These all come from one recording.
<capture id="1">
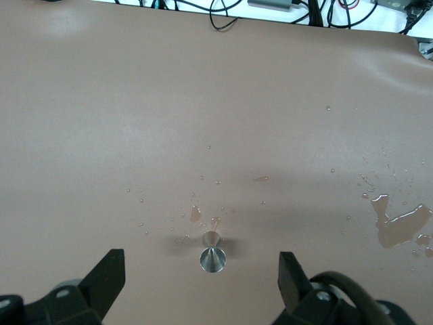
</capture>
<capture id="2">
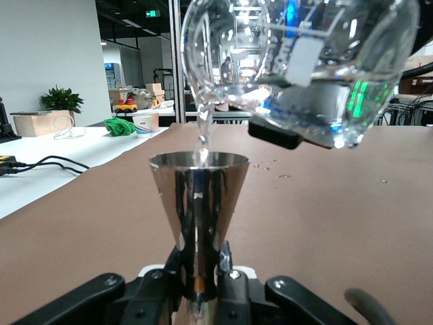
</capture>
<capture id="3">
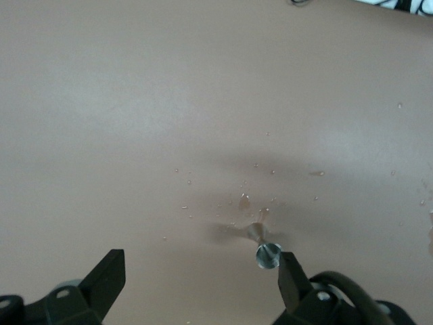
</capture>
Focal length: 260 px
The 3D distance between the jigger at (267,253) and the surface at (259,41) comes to 0.408 metres.
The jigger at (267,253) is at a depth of 0.466 metres.
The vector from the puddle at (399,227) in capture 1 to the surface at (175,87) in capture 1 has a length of 0.611 metres.
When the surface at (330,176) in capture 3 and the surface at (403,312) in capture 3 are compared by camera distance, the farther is the surface at (330,176) in capture 3.
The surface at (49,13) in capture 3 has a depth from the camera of 0.498 metres.
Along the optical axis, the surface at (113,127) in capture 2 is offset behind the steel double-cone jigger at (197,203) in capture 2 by 1.016 metres.
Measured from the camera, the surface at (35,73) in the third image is 0.510 metres away.
